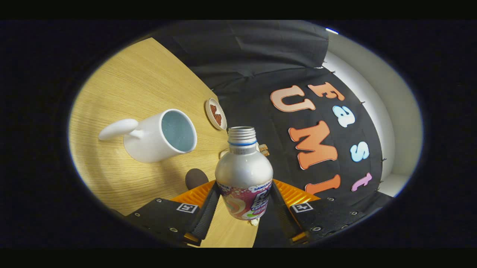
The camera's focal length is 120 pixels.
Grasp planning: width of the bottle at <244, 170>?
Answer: About 5.9 cm, judging by the image.
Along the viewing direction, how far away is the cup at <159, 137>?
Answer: About 10.9 cm from the camera.
